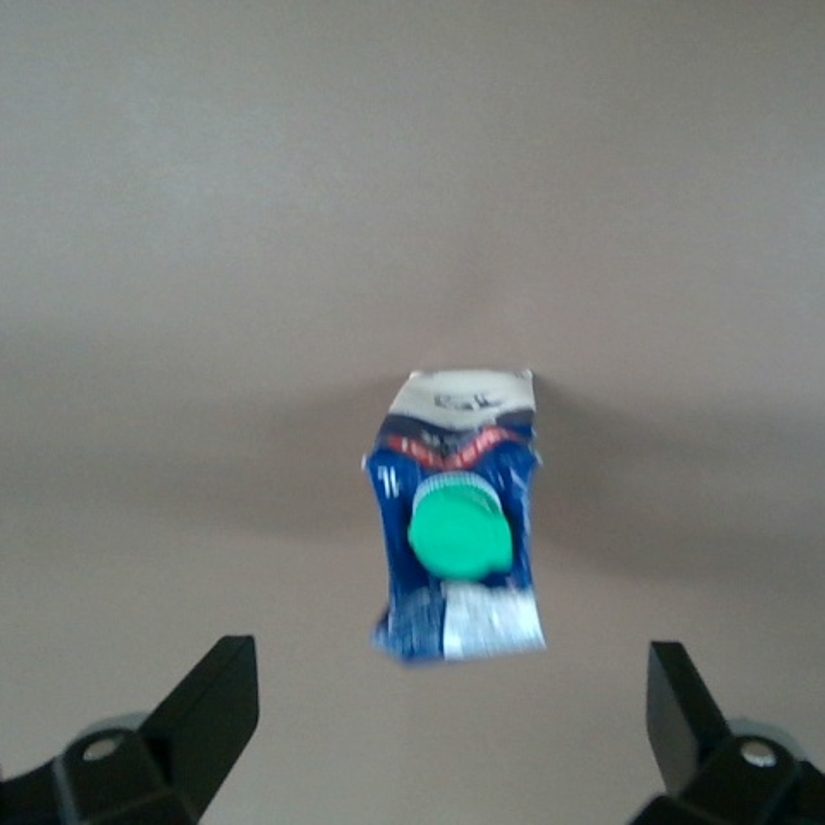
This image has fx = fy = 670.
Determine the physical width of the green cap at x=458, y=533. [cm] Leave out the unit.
3.3

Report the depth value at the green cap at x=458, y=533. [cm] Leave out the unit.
22.3

